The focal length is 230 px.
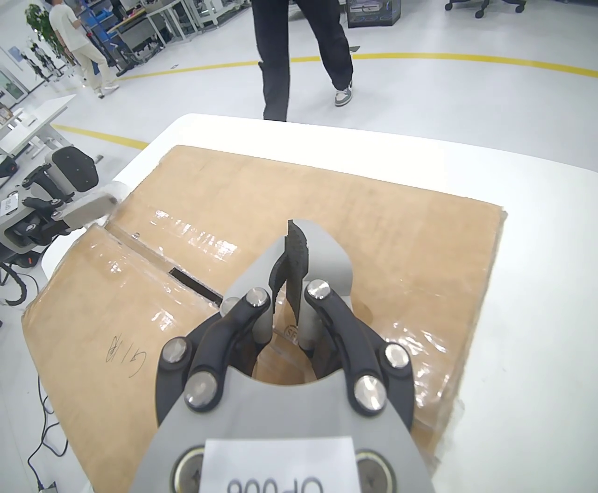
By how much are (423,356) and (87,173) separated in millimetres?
393

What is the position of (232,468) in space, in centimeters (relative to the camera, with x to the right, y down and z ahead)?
(-1.2, 4.7, 4.3)

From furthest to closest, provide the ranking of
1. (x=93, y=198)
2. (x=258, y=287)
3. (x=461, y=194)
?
(x=461, y=194) > (x=93, y=198) > (x=258, y=287)

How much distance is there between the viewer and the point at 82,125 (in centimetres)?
283.6

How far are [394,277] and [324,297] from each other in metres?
0.049

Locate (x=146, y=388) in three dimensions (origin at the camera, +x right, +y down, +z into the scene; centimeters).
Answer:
(-8.1, 8.4, 12.0)

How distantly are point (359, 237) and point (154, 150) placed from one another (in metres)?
0.721

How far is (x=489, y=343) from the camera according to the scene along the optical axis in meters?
0.208

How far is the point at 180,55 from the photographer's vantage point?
3.243m

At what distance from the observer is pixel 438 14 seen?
5.908ft

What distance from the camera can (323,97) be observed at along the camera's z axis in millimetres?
1584

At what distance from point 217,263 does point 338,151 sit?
0.344m

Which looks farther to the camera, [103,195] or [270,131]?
[270,131]

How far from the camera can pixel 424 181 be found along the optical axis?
324mm

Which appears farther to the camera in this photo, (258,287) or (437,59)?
(437,59)

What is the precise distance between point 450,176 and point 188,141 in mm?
616

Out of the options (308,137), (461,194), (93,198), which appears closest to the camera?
(93,198)

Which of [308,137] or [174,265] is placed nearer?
[174,265]

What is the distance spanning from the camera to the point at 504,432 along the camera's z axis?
171mm

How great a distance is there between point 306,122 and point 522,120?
119.3 cm

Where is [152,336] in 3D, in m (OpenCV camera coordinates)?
(-0.086, 0.060, 0.135)

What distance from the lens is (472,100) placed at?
1176 mm

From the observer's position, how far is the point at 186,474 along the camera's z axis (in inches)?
1.70
